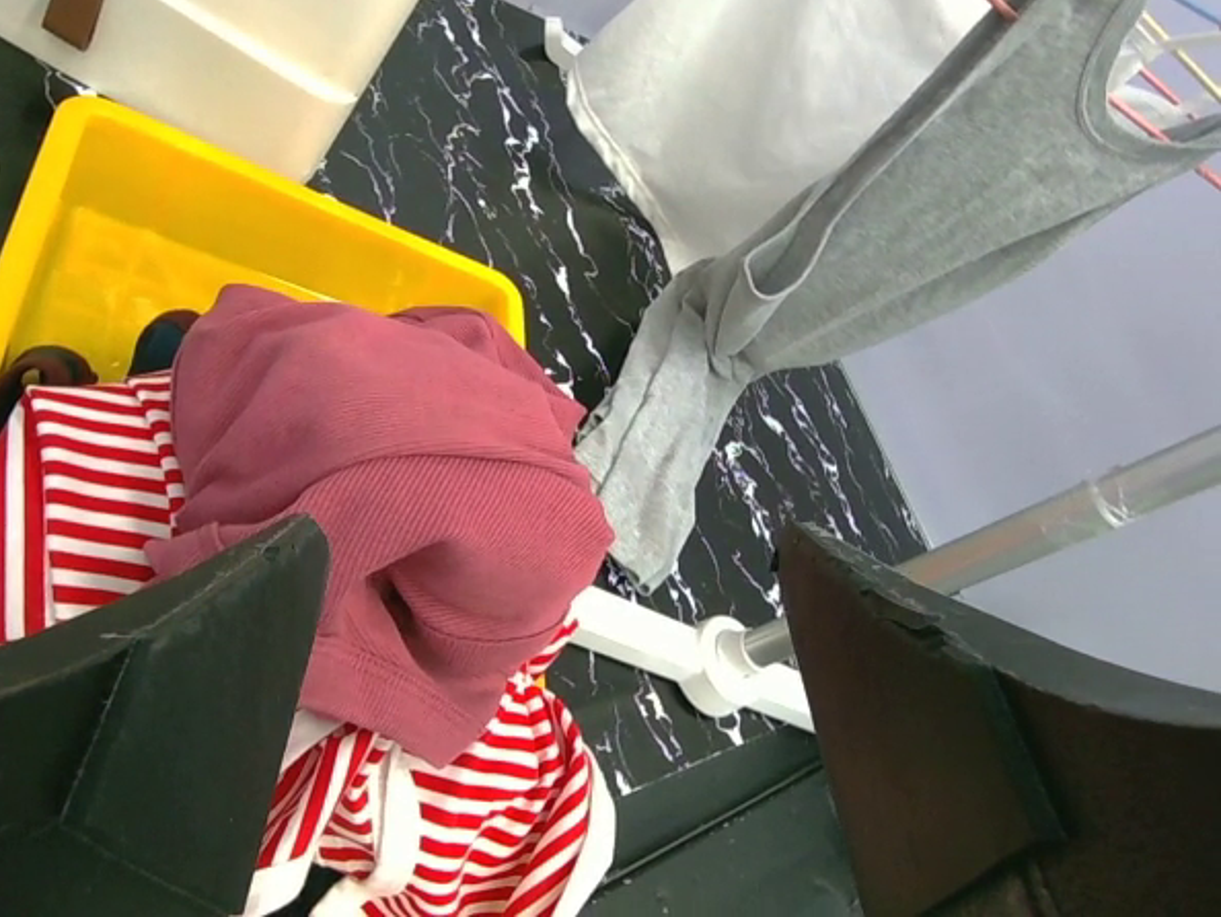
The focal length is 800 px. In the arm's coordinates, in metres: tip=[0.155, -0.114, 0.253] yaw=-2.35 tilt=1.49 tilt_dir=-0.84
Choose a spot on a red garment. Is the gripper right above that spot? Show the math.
Red garment: at (414, 432)
Going straight down, the gripper lands at: (319, 683)
Error right in the image ≈ -0.005 m (as if seen from straight overhead; perspective puts the point's pixel right of the landing spot)
Error up in the image ≈ 0.056 m
Image right, in the arm's axes = (cos(yaw), sin(yaw)) = (cos(-2.35), sin(-2.35)) = (-0.703, -0.711)
Image up, in the arm's axes = (-sin(yaw), cos(yaw)) = (0.711, -0.703)
Move = error right × image right + error up × image up = -0.005 × (-0.703, -0.711) + 0.056 × (0.711, -0.703) = (0.043, -0.036) m
Goal = tip + move = (0.155, -0.114) + (0.043, -0.036) = (0.198, -0.150) m
Length of the move = √(0.043² + (-0.036)²) = 0.056 m
Lined up (within 0.02 m)? 0.056 ≥ 0.02, so no
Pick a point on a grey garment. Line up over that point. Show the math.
Grey garment: at (1004, 157)
Going straight down, the gripper lands at: (319, 683)
Error right in the image ≈ 0.274 m
Error up in the image ≈ 0.304 m
Image right, in the arm's axes = (cos(yaw), sin(yaw)) = (cos(-2.35), sin(-2.35)) = (-0.703, -0.711)
Image up, in the arm's axes = (-sin(yaw), cos(yaw)) = (0.711, -0.703)
Move = error right × image right + error up × image up = 0.274 × (-0.703, -0.711) + 0.304 × (0.711, -0.703) = (0.024, -0.409) m
Goal = tip + move = (0.155, -0.114) + (0.024, -0.409) = (0.179, -0.523) m
Length of the move = √(0.024² + (-0.409)²) = 0.410 m
Already lined up (within 0.02 m)? 0.410 ≥ 0.02, so no
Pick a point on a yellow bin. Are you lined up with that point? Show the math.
Yellow bin: at (140, 216)
Going straight down, the gripper lands at: (319, 683)
Error right in the image ≈ -0.093 m
Error up in the image ≈ 0.249 m
Image right, in the arm's axes = (cos(yaw), sin(yaw)) = (cos(-2.35), sin(-2.35)) = (-0.703, -0.711)
Image up, in the arm's axes = (-sin(yaw), cos(yaw)) = (0.711, -0.703)
Move = error right × image right + error up × image up = -0.093 × (-0.703, -0.711) + 0.249 × (0.711, -0.703) = (0.242, -0.109) m
Goal = tip + move = (0.155, -0.114) + (0.242, -0.109) = (0.397, -0.223) m
Length of the move = √(0.242² + (-0.109)²) = 0.265 m
Lined up (within 0.02 m)? 0.265 ≥ 0.02, so no
